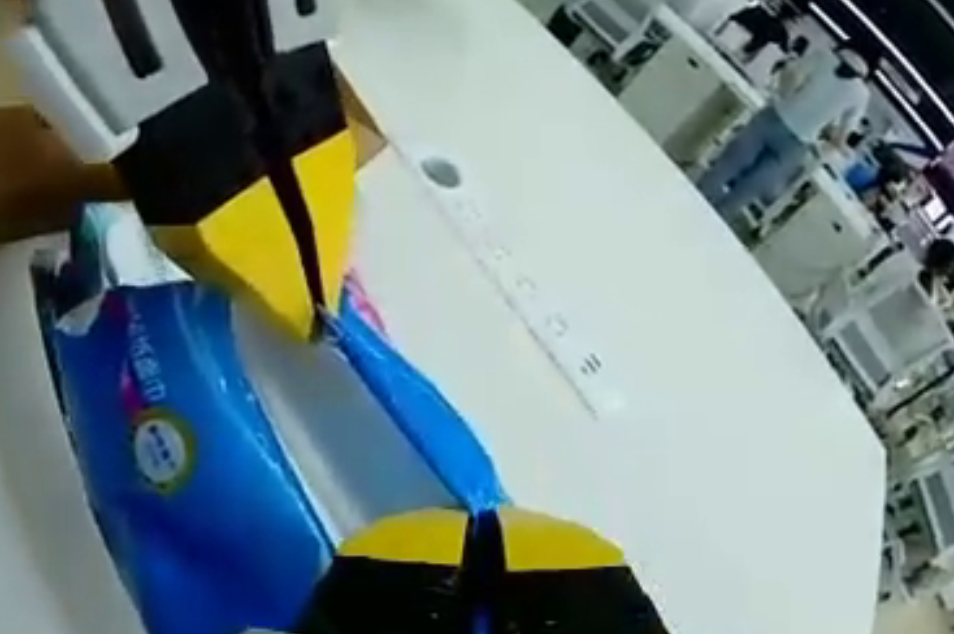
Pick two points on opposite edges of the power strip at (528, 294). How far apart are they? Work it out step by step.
Real span: about 27.7 cm
Opposite edges: (422, 157), (621, 413)
Span in pixels = sqrt((621 - 422)^2 + (413 - 157)^2) = 324 px
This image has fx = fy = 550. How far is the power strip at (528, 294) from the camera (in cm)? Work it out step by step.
Distance from the camera = focal length * real span / span in pixels = 550 * 27.7 / 324 = 47.0 cm
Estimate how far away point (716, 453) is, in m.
0.450
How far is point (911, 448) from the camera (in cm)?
256.4
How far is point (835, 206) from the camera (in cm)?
246.3
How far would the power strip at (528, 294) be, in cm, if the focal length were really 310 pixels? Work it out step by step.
Distance from the camera = focal length * real span / span in pixels = 310 * 27.7 / 324 = 26.5 cm
